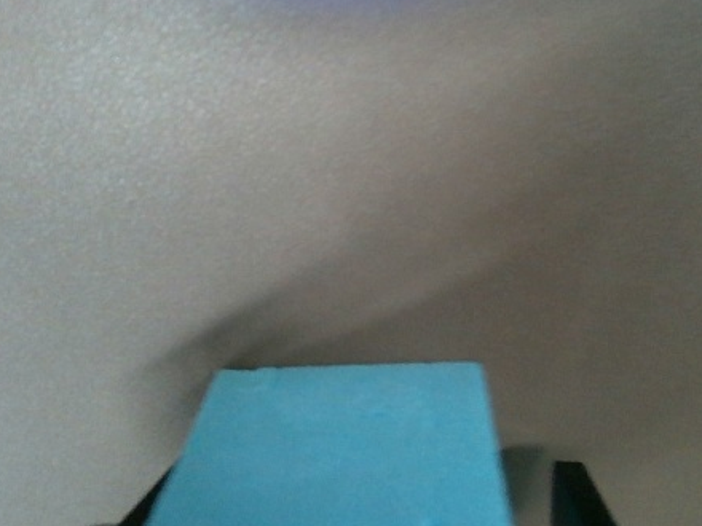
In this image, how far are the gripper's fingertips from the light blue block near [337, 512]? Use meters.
0.062 meters
